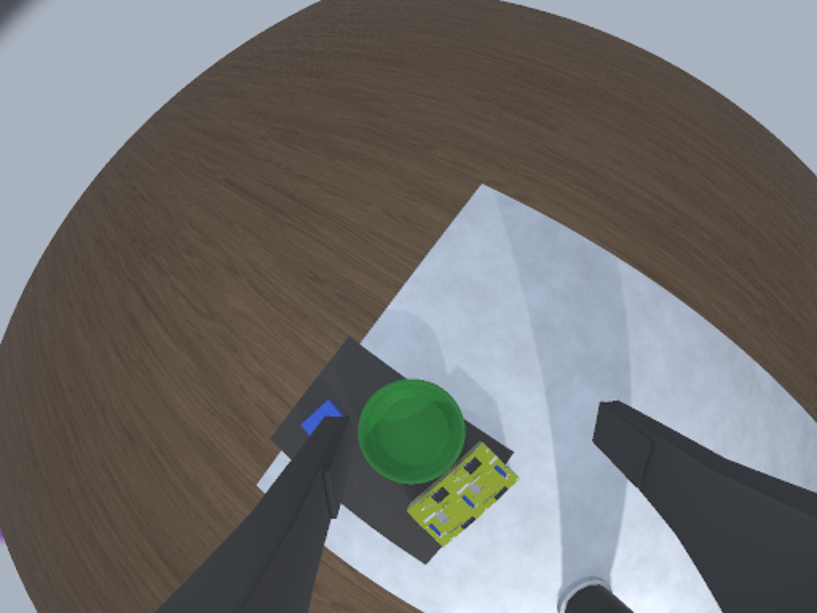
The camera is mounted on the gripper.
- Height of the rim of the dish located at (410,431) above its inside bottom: 4.5 centimetres
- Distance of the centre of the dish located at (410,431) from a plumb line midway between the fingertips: 5.6 centimetres
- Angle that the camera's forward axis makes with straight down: 22 degrees
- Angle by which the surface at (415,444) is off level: 0 degrees
